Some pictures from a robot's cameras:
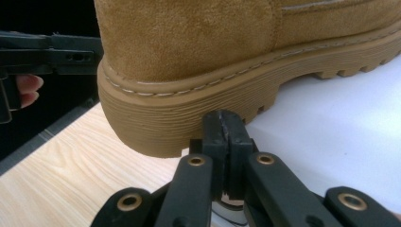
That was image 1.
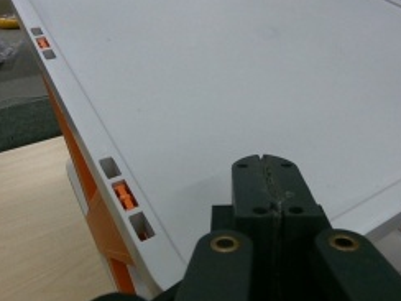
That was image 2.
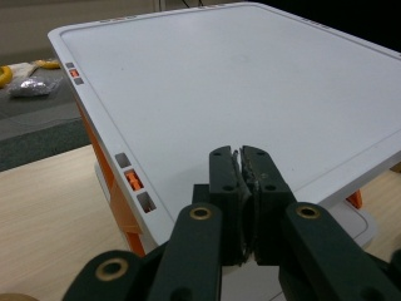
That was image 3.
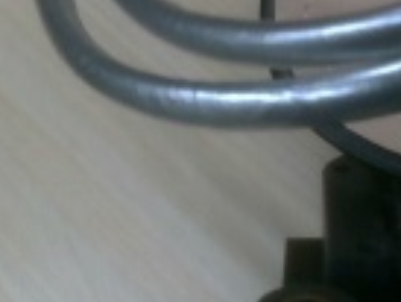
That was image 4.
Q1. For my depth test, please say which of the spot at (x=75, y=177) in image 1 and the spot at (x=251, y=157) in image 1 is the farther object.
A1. The spot at (x=75, y=177) in image 1 lies farther out.

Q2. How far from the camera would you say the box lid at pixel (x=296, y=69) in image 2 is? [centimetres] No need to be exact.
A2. It's 18 cm away.

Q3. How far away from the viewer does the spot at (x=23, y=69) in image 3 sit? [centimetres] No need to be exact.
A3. It's 189 cm away.

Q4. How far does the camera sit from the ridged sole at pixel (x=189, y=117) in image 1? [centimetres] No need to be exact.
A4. Around 10 cm.

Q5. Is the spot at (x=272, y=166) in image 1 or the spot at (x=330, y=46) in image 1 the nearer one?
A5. The spot at (x=272, y=166) in image 1, I think.

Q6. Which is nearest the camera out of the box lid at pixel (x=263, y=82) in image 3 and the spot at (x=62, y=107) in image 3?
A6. Should be the box lid at pixel (x=263, y=82) in image 3.

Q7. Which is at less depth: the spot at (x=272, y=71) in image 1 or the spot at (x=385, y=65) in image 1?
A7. The spot at (x=272, y=71) in image 1, it seems.

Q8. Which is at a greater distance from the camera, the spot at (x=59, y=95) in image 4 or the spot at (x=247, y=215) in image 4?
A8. My answer is the spot at (x=59, y=95) in image 4.

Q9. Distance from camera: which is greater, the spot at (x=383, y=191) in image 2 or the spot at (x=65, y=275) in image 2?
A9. That's the spot at (x=65, y=275) in image 2.

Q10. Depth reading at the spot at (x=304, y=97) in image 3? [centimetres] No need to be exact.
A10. The depth is 17 cm.

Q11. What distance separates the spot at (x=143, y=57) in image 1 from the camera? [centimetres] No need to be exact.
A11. 10 cm from the camera.

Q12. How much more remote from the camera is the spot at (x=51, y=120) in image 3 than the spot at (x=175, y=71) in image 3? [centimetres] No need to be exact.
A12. 129 cm farther.

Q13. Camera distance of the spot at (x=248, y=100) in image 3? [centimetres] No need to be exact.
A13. 17 cm, roughly.

